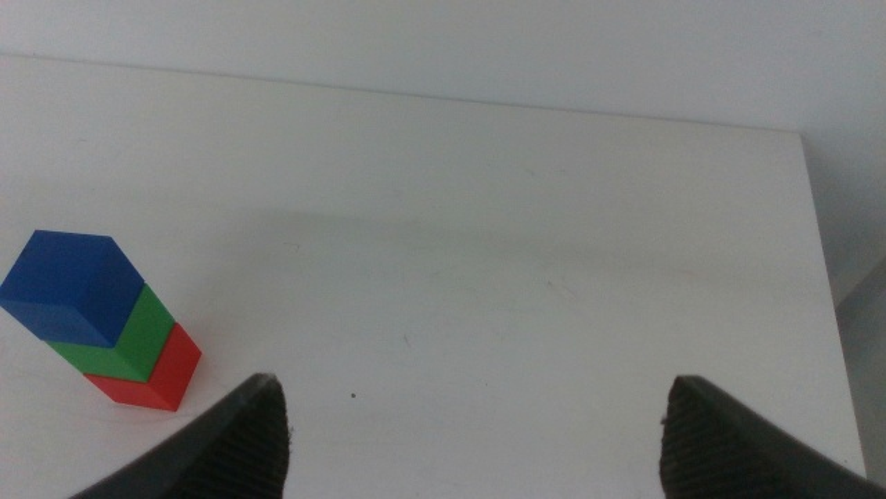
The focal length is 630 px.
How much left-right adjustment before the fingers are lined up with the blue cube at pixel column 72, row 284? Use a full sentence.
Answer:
The lateral move that lines the hand up with the blue cube at pixel column 72, row 284 is 0.219m to the left.
